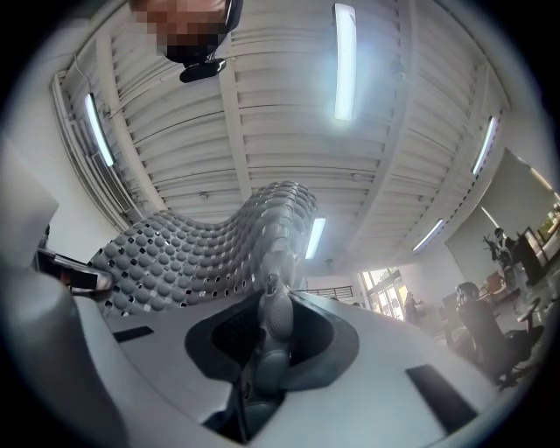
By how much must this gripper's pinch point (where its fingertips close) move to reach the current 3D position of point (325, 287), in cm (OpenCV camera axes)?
(237.4, 287.4, 567.6)

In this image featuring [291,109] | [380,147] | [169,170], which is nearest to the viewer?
[291,109]

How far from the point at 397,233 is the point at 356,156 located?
95.75 inches

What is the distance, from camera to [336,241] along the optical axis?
2.729 metres

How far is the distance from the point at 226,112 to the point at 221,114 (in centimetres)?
19.0

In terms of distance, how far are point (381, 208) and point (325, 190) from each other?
1.246 metres

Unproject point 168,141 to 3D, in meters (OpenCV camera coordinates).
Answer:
(-1.416, -1.117, 1.263)

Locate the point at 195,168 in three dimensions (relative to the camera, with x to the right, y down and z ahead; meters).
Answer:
(-1.124, -0.807, 1.586)

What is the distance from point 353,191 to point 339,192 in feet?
0.715

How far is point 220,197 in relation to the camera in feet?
6.417

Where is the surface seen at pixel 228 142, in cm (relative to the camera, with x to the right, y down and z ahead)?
(-57.2, -101.3, 138.3)

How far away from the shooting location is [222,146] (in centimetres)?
141.6

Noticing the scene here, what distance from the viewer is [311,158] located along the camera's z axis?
5.047ft

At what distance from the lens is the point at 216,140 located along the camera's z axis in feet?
4.440

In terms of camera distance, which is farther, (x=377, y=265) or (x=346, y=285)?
(x=346, y=285)

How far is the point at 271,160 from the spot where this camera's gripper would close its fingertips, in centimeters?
171.3

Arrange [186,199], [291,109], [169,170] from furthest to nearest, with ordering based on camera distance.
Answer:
[186,199], [169,170], [291,109]

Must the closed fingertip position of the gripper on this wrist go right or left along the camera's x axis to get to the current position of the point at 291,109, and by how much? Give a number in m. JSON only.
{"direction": "right", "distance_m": 0.171}

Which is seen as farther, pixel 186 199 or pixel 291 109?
pixel 186 199

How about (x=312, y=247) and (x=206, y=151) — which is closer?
(x=206, y=151)

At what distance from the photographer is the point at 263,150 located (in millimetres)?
1481

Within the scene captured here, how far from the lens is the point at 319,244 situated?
9.255 ft

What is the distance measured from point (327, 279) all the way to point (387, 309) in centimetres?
324.1

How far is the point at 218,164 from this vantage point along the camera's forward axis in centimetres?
157.1

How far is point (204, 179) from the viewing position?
172.0cm

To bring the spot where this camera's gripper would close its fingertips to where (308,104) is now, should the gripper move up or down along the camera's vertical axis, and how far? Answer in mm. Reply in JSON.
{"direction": "up", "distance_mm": 1349}

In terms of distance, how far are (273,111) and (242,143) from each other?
0.501 m
